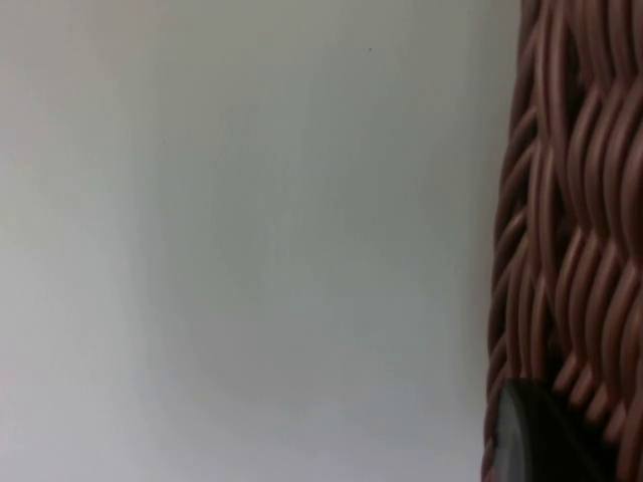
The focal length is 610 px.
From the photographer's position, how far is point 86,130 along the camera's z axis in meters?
0.225

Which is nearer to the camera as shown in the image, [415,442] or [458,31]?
[458,31]

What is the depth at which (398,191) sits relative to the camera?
10.42 inches

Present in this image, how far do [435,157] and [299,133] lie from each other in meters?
0.061

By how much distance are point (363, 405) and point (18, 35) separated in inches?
7.93

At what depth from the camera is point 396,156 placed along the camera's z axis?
26.1cm

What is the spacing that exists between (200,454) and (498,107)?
19.7cm

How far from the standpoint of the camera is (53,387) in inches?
9.50

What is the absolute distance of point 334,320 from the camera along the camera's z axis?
0.269 meters

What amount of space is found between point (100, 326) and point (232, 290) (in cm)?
5.2

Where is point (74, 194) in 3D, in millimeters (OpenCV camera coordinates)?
(-92, -21, 229)

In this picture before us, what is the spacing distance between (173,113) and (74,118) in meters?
0.034

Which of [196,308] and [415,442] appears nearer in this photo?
[196,308]

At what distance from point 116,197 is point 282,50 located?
0.085 m

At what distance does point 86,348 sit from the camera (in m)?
0.242

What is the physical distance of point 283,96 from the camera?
24.3 cm

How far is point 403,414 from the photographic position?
289 millimetres

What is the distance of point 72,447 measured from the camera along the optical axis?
0.815 feet

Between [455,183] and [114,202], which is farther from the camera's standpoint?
[455,183]

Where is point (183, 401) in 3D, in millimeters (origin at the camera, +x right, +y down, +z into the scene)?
(-59, 62, 257)

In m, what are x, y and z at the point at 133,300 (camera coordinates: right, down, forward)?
(-0.076, 0.019, 0.243)
